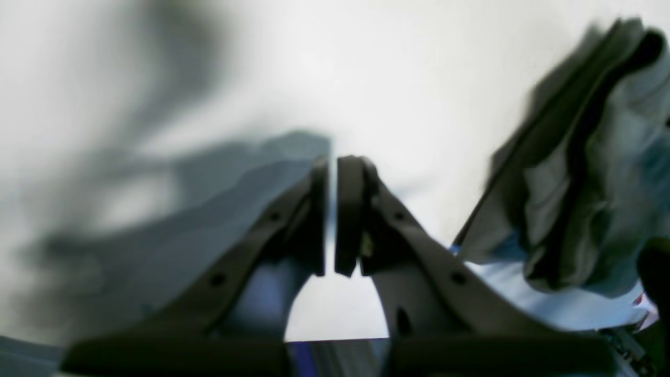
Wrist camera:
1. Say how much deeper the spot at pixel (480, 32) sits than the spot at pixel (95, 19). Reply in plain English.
I'd say 48 millimetres.
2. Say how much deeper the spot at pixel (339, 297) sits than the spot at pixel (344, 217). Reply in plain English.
I'd say 123 millimetres.
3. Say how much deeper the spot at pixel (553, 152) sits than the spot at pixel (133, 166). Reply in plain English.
I'd say 76 millimetres.
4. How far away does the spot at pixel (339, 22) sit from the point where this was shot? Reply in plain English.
Maybe 119 millimetres.
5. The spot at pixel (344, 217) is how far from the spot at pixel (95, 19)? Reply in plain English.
Roughly 106 millimetres.
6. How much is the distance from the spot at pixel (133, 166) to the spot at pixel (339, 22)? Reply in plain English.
The distance is about 106 millimetres.
